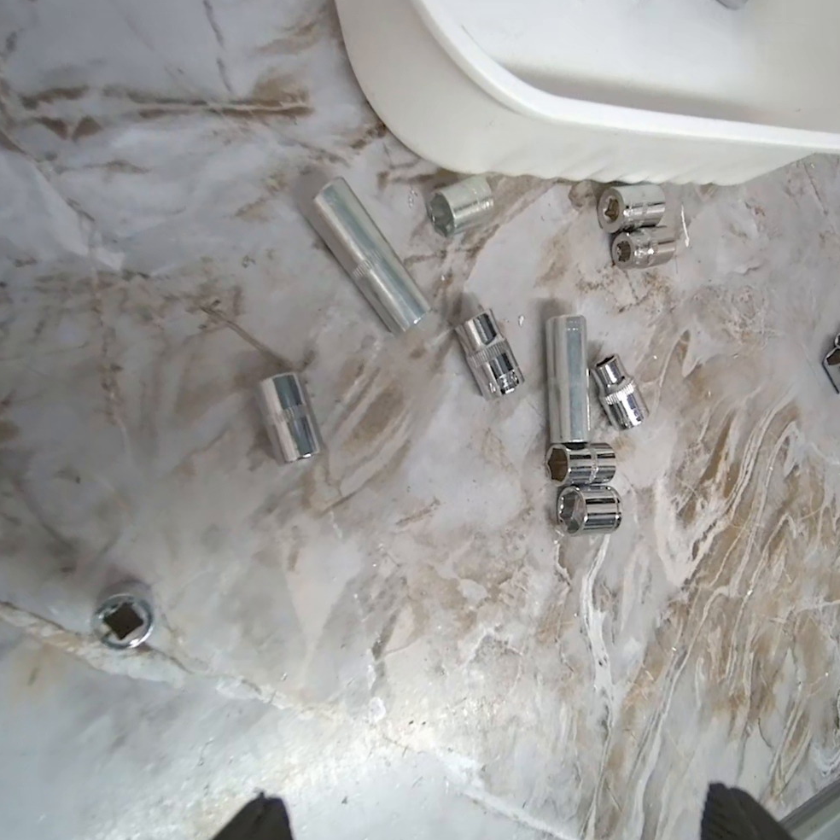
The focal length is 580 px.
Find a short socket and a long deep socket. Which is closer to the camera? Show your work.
Short socket: at (631, 207), depth: about 24.1 cm
Long deep socket: at (335, 210), depth: about 18.1 cm
Depths: 18.1 < 24.1
Closer to the camera: long deep socket
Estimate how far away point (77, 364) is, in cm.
16.0
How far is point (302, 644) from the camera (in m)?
0.192
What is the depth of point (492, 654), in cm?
22.9
